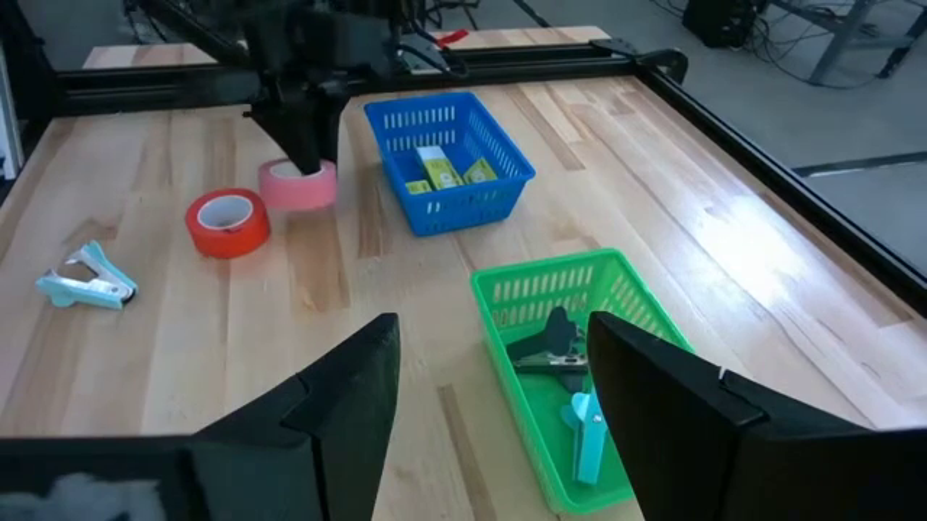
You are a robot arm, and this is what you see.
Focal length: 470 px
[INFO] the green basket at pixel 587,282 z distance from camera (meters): 0.342
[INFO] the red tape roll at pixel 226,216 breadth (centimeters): 5.7
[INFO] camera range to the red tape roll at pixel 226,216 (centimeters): 39.0
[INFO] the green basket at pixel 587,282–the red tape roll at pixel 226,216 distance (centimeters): 29.4
